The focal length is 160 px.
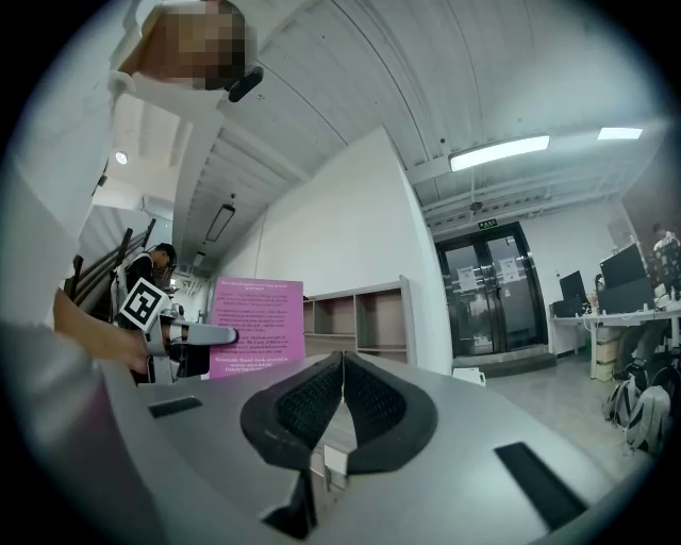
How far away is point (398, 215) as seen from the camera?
930mm

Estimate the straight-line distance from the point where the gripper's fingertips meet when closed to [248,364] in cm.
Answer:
20.6

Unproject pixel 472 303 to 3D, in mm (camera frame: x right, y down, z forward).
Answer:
(2563, 642, 2607)

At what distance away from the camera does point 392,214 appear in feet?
3.143

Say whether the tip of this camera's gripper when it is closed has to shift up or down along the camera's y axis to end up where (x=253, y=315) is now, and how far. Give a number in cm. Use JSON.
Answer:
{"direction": "down", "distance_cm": 2.3}

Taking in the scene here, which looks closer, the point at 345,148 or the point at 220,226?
the point at 345,148

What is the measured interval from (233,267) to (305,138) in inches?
98.37

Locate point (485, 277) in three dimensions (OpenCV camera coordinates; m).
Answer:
(2.846, 0.122, 2.560)

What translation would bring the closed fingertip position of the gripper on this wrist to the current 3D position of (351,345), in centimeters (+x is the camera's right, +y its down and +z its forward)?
(6.4, 38.9, 79.7)

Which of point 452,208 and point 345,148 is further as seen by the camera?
point 452,208

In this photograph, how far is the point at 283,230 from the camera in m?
1.754

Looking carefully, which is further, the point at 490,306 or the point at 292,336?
the point at 490,306

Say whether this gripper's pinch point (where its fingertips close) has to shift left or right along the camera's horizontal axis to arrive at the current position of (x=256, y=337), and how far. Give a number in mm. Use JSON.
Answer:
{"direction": "left", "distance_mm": 135}

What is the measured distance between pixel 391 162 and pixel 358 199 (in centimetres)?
39.5

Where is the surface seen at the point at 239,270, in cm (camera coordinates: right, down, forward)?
(-168.8, -0.4, 240.0)

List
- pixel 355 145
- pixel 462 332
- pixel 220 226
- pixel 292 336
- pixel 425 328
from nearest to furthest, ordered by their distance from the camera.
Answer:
pixel 292 336
pixel 425 328
pixel 355 145
pixel 220 226
pixel 462 332

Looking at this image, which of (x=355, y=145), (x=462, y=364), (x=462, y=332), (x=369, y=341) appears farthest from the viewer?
(x=462, y=332)

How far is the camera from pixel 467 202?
197.2 centimetres

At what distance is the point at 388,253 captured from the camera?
2.981 feet

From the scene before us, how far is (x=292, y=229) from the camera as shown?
1643 millimetres

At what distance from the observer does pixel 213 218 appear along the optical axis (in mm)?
2353

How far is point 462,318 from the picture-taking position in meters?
2.658

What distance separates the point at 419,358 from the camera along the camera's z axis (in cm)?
66.9

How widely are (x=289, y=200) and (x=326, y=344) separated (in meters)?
1.723

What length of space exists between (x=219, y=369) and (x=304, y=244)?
1.303 metres

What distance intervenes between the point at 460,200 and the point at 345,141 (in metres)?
1.890

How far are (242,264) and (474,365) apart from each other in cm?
442.9
